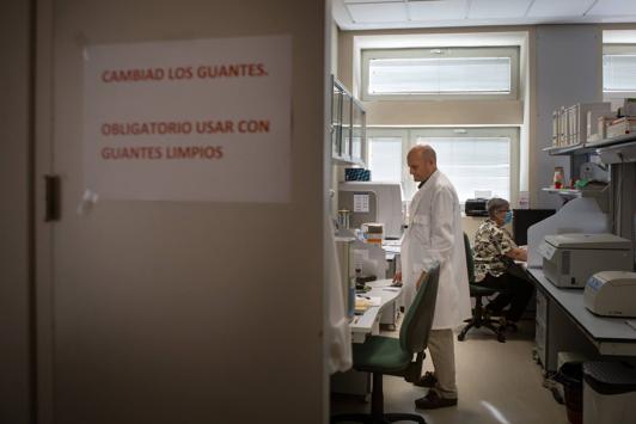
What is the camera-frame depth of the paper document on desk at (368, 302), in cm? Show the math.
Edges: (355, 303), (381, 302)
Actual size across the line of sight ≈ 13.8 cm
Size in pixels = √((381 - 355)² + (303 - 302)²) = 26 px
Focal length ≈ 540 px
Distance from the camera = focal length · actual size / size in pixels = 540 · 13.8 / 26 = 286.6 cm
